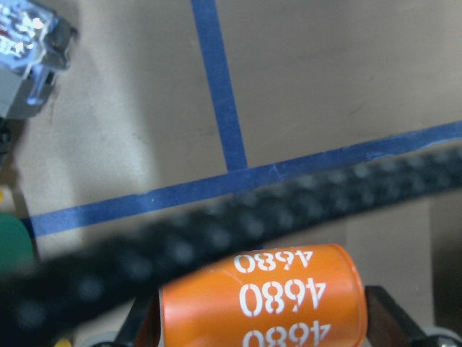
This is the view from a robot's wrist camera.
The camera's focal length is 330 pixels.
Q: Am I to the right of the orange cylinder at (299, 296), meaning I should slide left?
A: no
